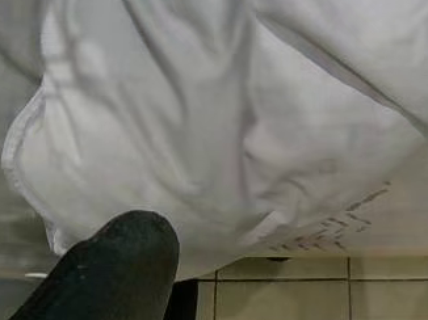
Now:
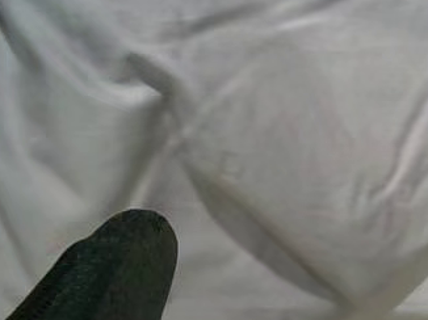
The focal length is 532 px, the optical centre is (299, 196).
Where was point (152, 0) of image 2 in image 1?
out of view
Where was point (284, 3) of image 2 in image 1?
out of view
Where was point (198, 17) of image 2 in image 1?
out of view
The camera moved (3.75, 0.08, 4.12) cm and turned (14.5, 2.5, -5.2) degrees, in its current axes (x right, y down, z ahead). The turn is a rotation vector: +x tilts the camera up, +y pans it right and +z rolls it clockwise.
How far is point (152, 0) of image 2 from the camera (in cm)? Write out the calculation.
Same point in image 1: out of view, so can't triangulate
Depth by eye ≈ 26.1 cm
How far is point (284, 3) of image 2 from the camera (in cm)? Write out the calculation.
Same point in image 1: out of view, so can't triangulate
Depth by eye ≈ 27.1 cm
